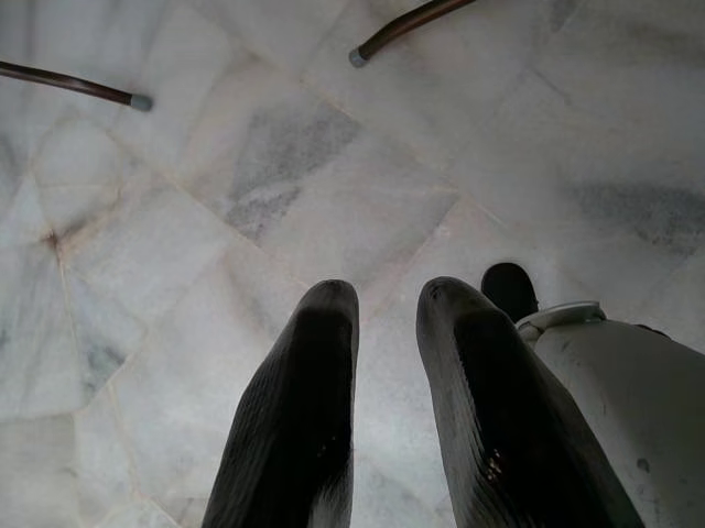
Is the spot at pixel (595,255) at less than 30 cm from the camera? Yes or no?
no
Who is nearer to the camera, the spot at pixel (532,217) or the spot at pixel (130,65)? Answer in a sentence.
Comparing the spot at pixel (532,217) and the spot at pixel (130,65), the smaller distance from the camera belongs to the spot at pixel (532,217).
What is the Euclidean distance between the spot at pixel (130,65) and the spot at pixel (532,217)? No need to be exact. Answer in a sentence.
Measured in 3D, the distance from the spot at pixel (130,65) to the spot at pixel (532,217) is 76 cm.
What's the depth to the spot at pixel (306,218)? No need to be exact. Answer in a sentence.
The distance between the lens and the spot at pixel (306,218) is 71 cm.
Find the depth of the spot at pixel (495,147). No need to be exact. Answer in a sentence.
Along the camera's viewing axis, the spot at pixel (495,147) is 64 cm out.
